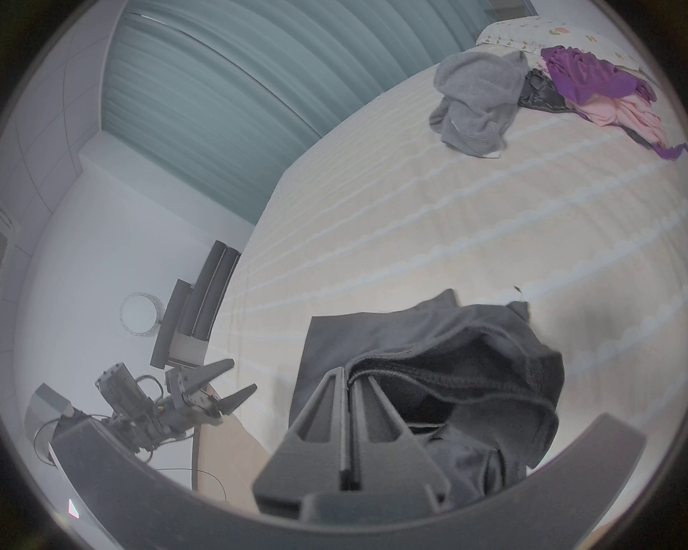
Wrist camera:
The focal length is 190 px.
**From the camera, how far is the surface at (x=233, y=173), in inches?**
64.7

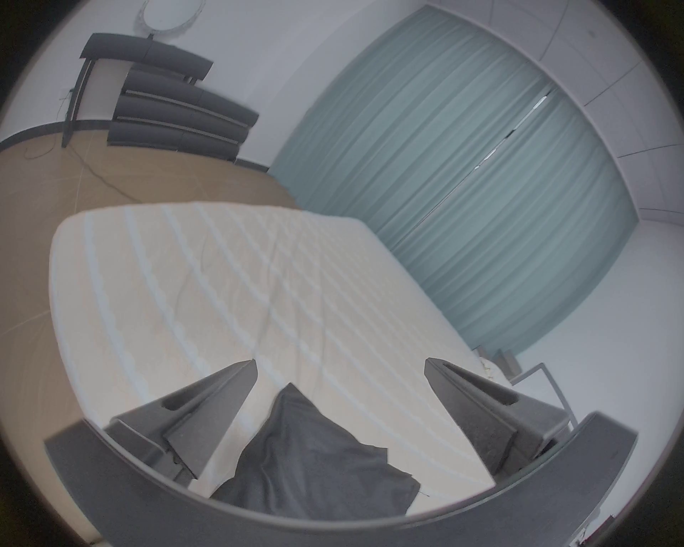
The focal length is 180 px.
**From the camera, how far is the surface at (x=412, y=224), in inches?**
58.6

